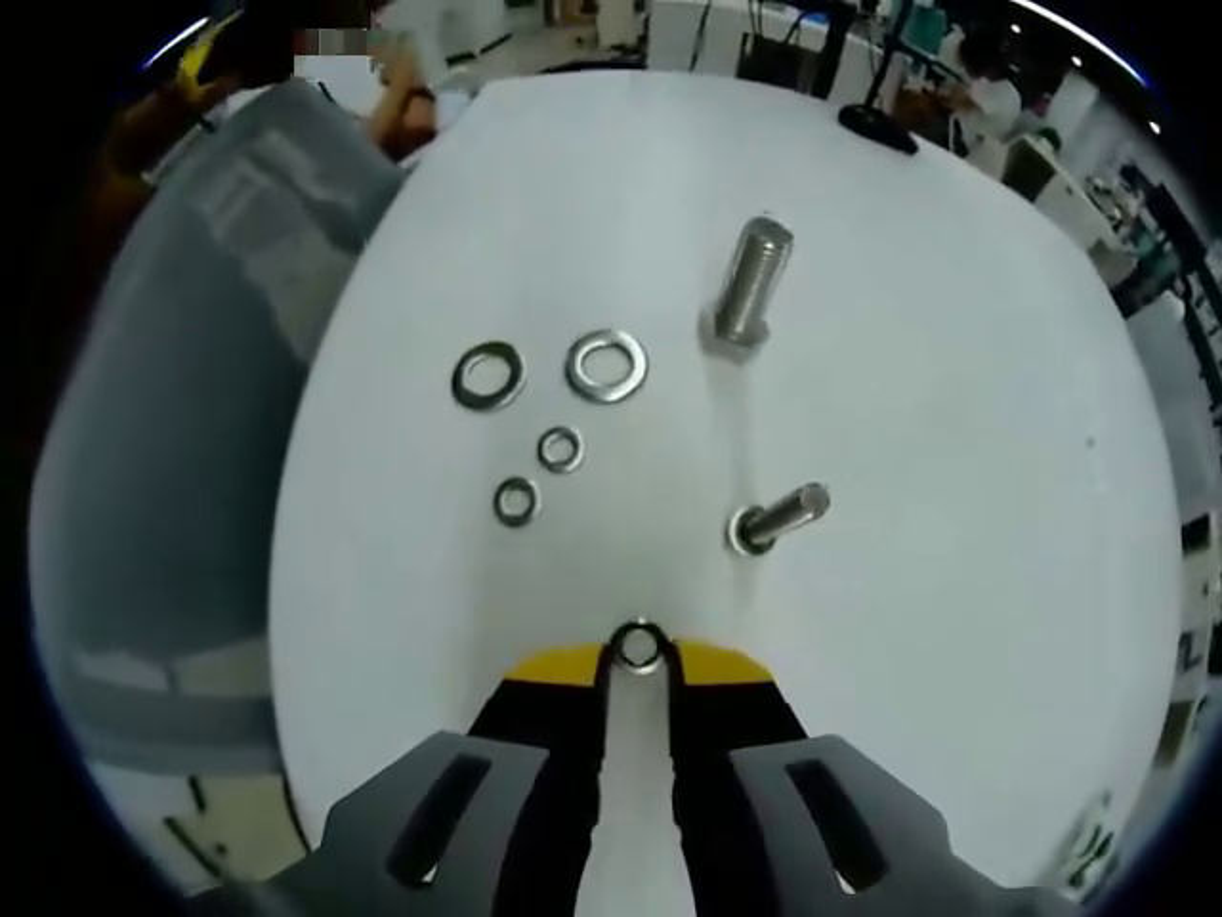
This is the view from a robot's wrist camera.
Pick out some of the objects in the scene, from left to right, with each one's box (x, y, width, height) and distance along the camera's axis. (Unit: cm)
metal washer: [451, 340, 76, 71]; 16.9 cm
metal washer: [565, 329, 84, 74]; 17.1 cm
metal bolt: [712, 216, 82, 132]; 11.8 cm
metal bolt: [727, 483, 104, 73]; 14.0 cm

